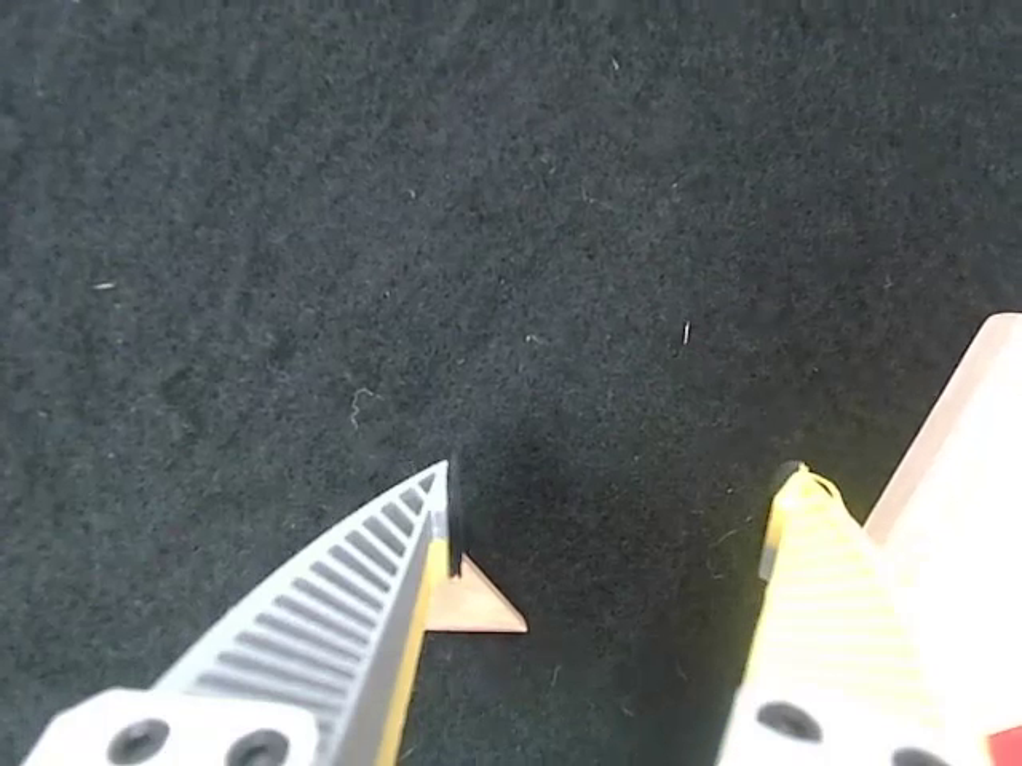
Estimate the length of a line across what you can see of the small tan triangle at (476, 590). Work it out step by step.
Physical span ≈ 1.4 cm
Edge pixels: (476, 565), (476, 632)
Apparent span = 632 - 565 = 67 px
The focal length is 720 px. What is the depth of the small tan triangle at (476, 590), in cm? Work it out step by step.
Depth = focal length * physical span / apparent span = 720 * 1.4 / 67 = 15.0 cm
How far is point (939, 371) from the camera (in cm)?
15.5
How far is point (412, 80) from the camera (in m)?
0.14
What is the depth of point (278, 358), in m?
0.14
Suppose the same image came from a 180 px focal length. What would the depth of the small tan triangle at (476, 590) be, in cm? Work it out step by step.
Depth = focal length * physical span / apparent span = 180 * 1.4 / 67 = 3.8 cm
